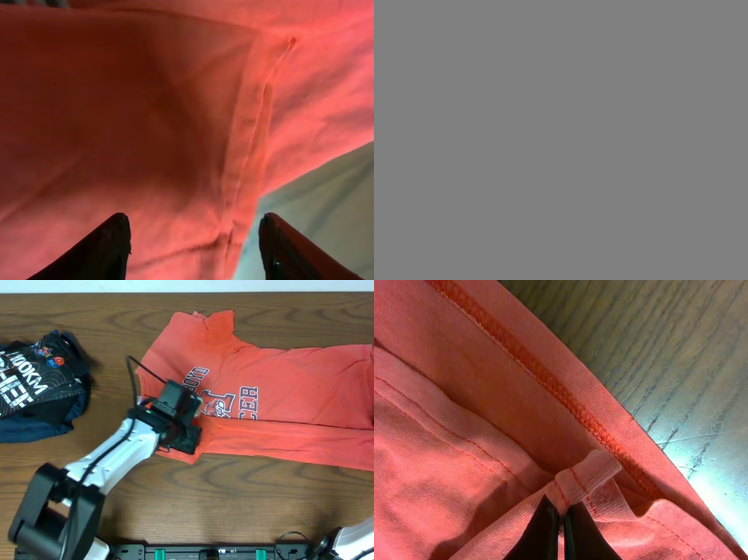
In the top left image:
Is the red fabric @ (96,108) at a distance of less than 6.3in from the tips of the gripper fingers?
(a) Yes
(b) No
(a)
